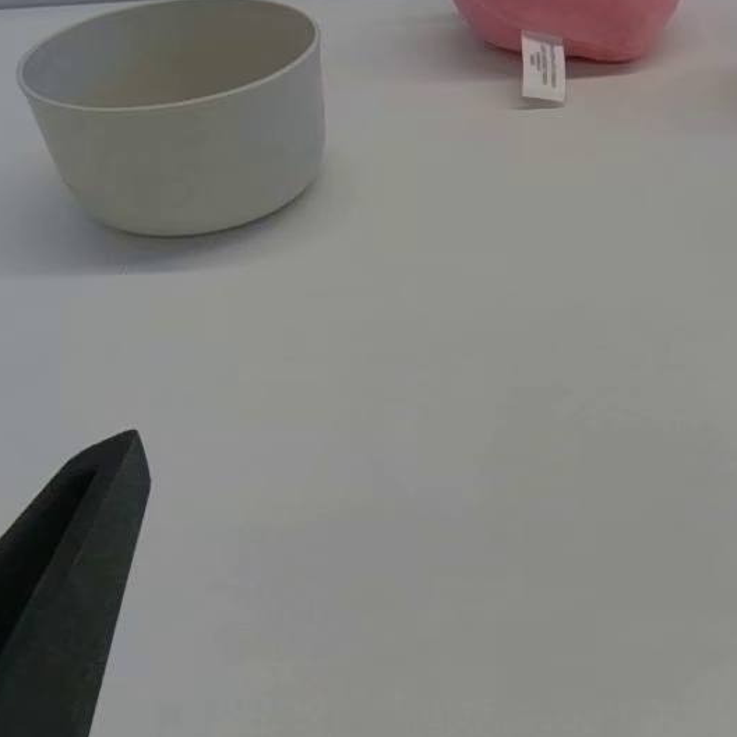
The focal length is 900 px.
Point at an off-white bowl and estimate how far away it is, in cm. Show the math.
Pixel: (147, 157)
Edges: (42, 131), (321, 103)
Apparent size = √((321 - 42)² + (131 - 103)²) = 280 px
True size ≈ 9.9 cm
Distance = focal length · true size / apparent size = 900 · 9.9 / 280 = 31.8 cm
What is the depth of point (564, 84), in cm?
42.5
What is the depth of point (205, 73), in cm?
38.3
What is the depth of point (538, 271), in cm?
31.4
